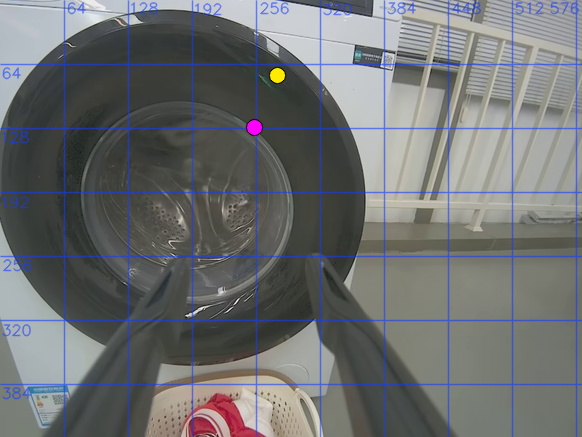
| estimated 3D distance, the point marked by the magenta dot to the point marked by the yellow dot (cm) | 8 |
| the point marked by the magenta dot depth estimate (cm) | 43 |
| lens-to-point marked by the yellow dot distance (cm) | 38 |
